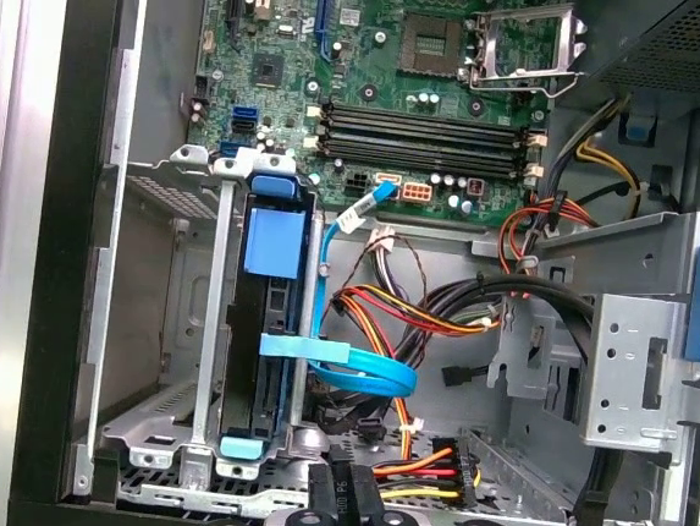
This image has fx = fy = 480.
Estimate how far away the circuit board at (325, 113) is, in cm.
33.1
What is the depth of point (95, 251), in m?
0.18
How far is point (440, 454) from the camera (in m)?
0.17
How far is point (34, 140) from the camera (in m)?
0.35
